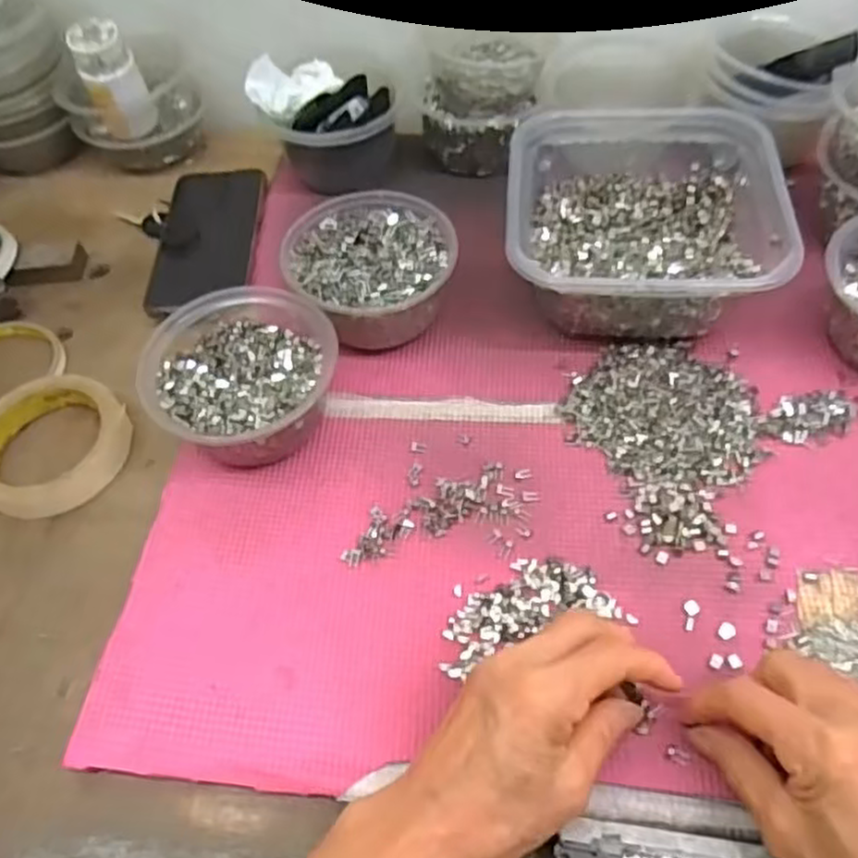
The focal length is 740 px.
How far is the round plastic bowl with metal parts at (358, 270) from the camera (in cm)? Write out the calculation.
Edges: (279, 265), (456, 265)
Real size ~ 12.2 cm
Apparent size = 456 - 279 = 177 px
Depth = focal length * real size / apparent size = 740 * 12.2 / 177 = 51.0 cm
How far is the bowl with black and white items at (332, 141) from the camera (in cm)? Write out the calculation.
Edges: (245, 95), (395, 95)
Real size ~ 12.1 cm
Apparent size = 395 - 245 = 150 px
Depth = focal length * real size / apparent size = 740 * 12.1 / 150 = 59.7 cm
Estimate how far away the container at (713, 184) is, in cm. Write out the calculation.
Edges: (503, 247), (805, 249)
Real size ~ 20.6 cm
Apparent size = sqrt((805 - 503)**2 + (249 - 247)**2) = 302 px
Depth = focal length * real size / apparent size = 740 * 20.6 / 302 = 50.5 cm
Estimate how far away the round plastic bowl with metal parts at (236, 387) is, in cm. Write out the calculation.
Edges: (135, 377), (333, 377)
Real size ~ 12.4 cm
Apparent size = 333 - 135 = 198 px
Depth = focal length * real size / apparent size = 740 * 12.4 / 198 = 46.3 cm
